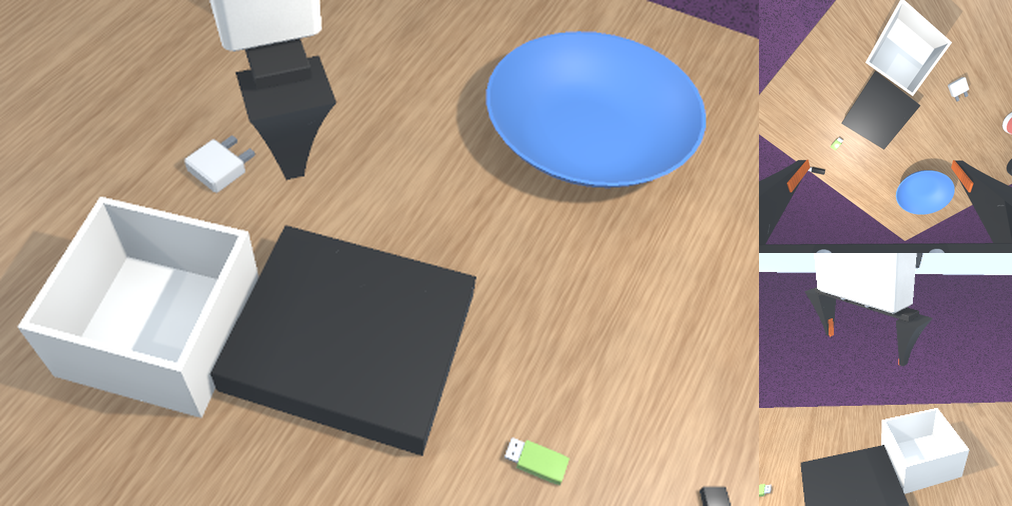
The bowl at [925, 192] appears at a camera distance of 45.5 centimetres.
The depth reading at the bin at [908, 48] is 29.8 centimetres.
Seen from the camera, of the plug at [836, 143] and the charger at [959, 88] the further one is the plug.
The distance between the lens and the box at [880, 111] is 32.2 centimetres.
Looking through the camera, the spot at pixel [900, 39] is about 29.0 centimetres away.
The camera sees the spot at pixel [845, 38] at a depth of 28.9 centimetres.
